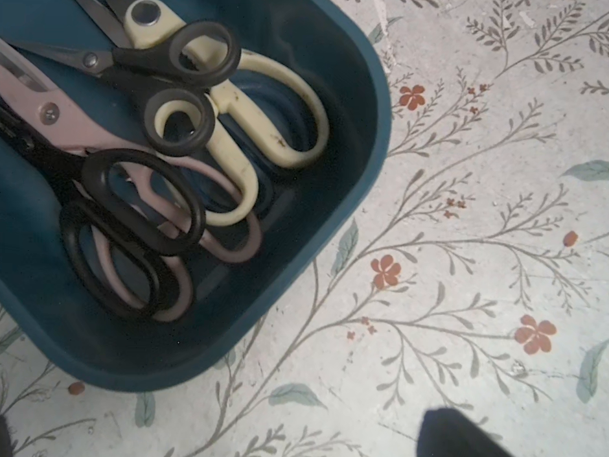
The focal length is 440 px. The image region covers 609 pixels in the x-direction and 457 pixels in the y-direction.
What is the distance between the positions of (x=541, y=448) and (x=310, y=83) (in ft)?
0.626

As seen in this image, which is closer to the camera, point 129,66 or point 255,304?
point 255,304

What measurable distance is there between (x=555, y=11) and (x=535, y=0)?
0.012 metres

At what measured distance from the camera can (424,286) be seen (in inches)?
9.31

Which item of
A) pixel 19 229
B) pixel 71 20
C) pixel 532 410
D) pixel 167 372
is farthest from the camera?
pixel 532 410

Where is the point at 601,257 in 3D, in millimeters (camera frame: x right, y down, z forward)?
(140, 11, 253)

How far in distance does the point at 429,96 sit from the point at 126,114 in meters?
0.162

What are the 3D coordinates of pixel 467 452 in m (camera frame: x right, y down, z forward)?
(0.028, 0.037, 0.092)

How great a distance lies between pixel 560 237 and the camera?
250 millimetres

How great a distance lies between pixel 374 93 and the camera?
6.80 inches

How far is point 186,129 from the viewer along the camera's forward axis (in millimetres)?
211

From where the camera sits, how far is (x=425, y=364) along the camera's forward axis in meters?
0.233

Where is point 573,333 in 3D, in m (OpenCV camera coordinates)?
(0.123, 0.045, 0.247)

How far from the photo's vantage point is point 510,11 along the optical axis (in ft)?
0.852

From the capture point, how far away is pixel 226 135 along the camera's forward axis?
198 mm

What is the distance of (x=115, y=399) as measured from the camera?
8.06 inches

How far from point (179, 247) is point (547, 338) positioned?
7.11 inches

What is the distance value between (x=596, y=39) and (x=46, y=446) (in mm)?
345

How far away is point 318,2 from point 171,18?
0.275ft

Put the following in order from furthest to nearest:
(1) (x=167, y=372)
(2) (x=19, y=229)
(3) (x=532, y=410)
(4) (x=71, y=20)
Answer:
(3) (x=532, y=410) > (4) (x=71, y=20) > (2) (x=19, y=229) > (1) (x=167, y=372)

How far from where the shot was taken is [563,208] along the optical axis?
0.252 meters

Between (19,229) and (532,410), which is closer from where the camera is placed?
(19,229)

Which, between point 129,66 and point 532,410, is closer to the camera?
point 129,66
